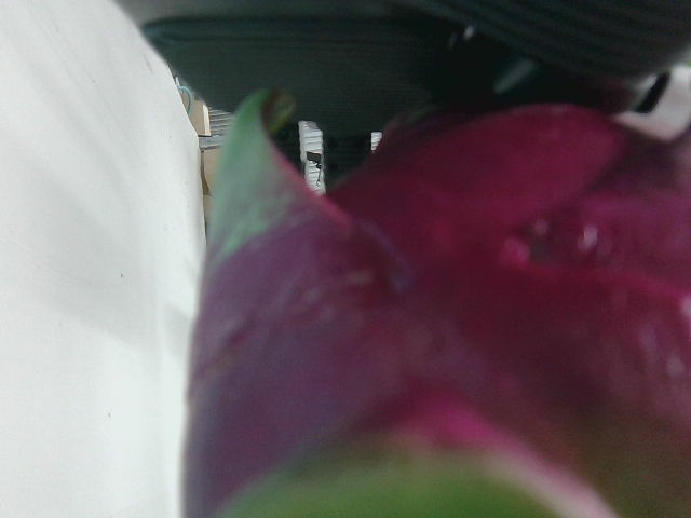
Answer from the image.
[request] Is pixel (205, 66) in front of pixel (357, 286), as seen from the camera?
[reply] No.
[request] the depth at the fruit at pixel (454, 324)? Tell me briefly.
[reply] About 6.9 centimetres.
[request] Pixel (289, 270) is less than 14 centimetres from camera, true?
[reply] Yes.
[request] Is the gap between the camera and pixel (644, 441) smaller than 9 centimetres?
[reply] Yes.
